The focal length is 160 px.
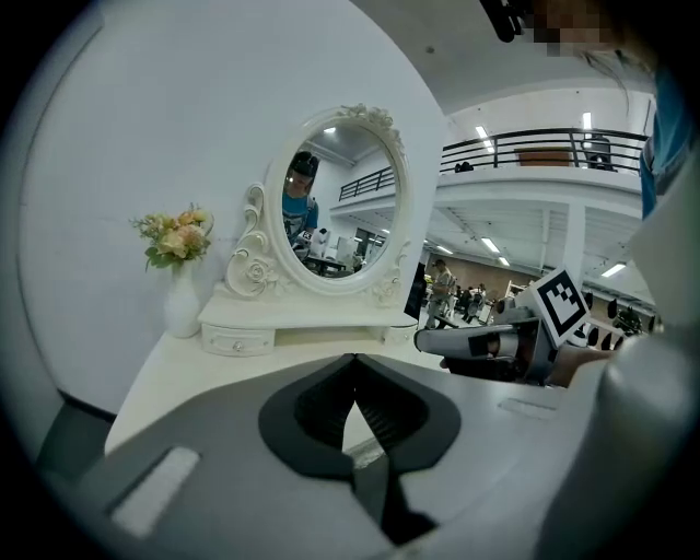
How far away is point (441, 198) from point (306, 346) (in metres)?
3.104

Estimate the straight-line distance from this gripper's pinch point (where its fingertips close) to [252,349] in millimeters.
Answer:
361

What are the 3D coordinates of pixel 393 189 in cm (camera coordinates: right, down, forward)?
(17.2, -36.1, 63.0)

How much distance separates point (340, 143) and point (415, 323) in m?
0.728

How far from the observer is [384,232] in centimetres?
66.9

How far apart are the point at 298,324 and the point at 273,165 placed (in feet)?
1.415

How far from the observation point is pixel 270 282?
460 mm

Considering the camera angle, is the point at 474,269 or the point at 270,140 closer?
the point at 270,140

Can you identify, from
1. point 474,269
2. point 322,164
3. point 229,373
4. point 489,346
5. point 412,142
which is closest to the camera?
point 489,346

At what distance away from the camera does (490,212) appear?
2.390m

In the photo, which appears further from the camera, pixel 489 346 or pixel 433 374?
pixel 489 346

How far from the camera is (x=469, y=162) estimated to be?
226.6 cm

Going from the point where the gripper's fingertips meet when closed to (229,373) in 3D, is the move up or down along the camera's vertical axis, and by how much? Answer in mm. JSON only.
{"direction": "down", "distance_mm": 153}

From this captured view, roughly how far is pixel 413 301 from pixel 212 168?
1637mm

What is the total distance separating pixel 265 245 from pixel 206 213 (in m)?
0.178

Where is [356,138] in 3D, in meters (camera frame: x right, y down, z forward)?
(0.015, -0.487, 0.482)

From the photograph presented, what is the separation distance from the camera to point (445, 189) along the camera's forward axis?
2434 mm

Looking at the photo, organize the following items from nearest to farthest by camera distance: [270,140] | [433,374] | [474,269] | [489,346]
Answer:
[433,374] < [489,346] < [270,140] < [474,269]

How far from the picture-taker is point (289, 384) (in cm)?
6.7

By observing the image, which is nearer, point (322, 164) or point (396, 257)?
point (322, 164)

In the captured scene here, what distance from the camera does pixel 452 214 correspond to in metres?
3.215

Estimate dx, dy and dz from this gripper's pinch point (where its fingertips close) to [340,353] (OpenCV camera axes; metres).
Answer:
(-0.042, 0.183, 0.364)

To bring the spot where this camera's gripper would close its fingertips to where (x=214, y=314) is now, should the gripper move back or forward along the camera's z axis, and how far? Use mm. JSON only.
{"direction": "forward", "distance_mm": 209}

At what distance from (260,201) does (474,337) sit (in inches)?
20.06

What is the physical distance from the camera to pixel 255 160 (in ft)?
1.186

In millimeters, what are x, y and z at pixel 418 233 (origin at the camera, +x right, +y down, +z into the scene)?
(317, -205, 742)

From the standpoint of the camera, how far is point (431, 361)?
532 mm
